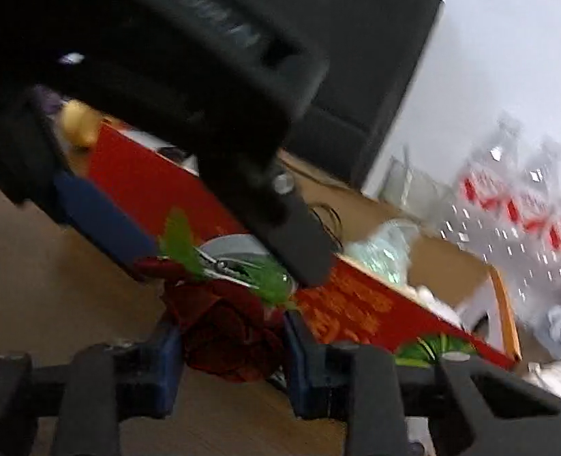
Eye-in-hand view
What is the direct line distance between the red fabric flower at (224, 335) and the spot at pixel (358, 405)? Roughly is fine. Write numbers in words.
Two inches
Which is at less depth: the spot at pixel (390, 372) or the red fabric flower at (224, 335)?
The spot at pixel (390, 372)
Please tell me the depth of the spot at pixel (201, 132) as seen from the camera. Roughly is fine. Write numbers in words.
Five inches
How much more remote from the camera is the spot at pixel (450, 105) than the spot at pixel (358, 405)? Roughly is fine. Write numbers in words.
Twenty-two inches
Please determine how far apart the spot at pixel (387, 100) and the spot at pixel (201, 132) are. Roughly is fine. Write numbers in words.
Nineteen inches
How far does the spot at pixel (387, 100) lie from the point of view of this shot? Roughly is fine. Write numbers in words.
Twenty-two inches
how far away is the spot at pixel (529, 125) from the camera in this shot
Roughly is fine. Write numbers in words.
Twenty-four inches
